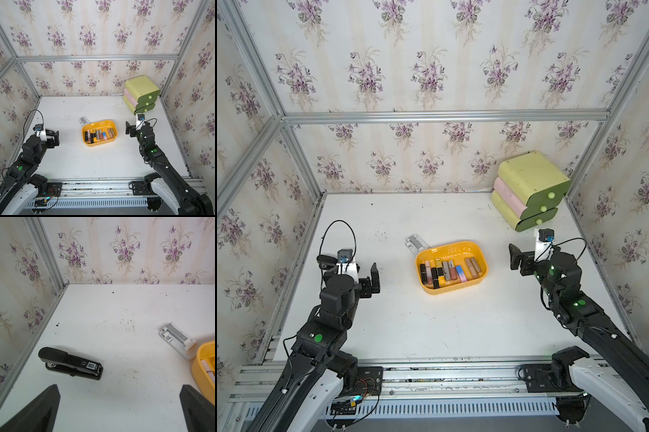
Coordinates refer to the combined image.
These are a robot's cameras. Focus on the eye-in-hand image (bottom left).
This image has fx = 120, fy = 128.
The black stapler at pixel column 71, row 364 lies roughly 8.6 in from the fingertips.
